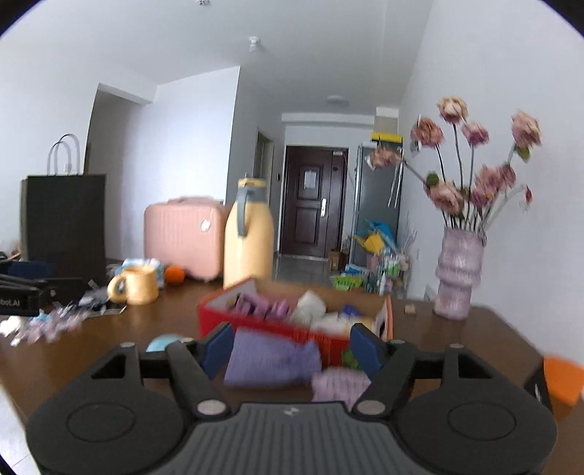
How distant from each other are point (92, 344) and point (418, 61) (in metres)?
2.889

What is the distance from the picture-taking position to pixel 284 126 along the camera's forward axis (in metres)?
4.787

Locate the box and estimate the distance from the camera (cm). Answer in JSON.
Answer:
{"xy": [277, 329], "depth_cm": 41.1}

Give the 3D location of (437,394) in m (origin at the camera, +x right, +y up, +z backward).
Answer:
(0.040, -0.037, -0.062)

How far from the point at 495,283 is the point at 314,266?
3.872 meters

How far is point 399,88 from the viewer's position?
105.00 inches

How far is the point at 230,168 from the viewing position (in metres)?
3.007

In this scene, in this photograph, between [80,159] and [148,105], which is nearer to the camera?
[80,159]

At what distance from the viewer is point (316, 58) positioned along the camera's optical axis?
7.860 ft

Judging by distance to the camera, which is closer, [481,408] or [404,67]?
[481,408]

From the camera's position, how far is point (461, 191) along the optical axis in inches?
21.83

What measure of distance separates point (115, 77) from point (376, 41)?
2.989 metres

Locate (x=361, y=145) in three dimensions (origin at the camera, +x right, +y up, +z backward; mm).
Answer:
(839, 1423, -3030)

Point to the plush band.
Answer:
(339,383)

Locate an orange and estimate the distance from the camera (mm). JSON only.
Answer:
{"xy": [175, 273], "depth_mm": 746}

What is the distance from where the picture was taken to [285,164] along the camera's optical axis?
5000 millimetres

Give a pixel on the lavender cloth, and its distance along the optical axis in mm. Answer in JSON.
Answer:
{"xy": [270, 356], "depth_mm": 364}

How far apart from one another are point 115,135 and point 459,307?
4.596m

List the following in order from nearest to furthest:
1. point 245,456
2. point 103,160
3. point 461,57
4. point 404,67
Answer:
1. point 245,456
2. point 461,57
3. point 404,67
4. point 103,160

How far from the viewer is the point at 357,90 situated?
311.9 cm

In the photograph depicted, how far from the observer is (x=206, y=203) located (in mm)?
788
